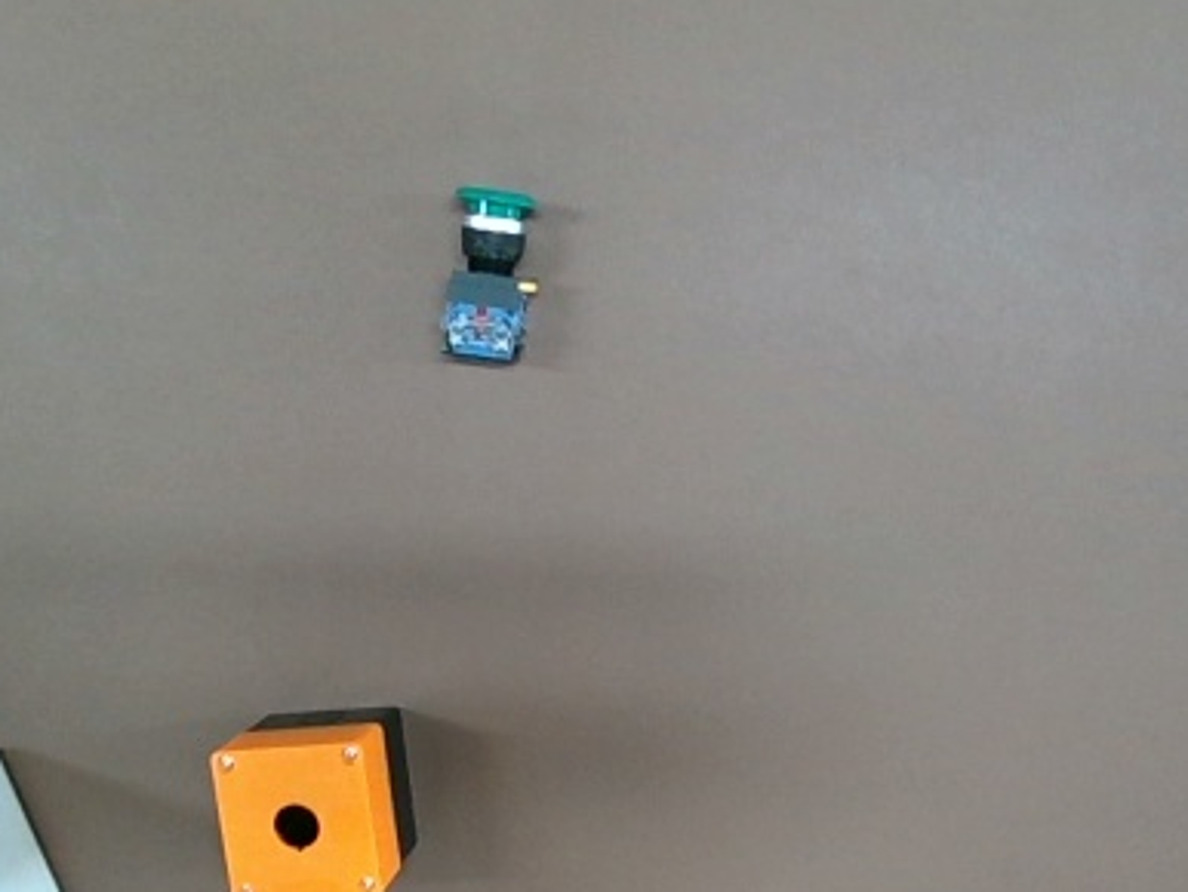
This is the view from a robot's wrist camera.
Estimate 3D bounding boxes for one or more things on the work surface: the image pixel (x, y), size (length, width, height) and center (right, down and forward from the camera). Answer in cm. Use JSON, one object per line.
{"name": "small blue electronic component", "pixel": [484, 321], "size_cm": [7.8, 3.8, 2.6], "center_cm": [-4.5, -7.9, 58.6]}

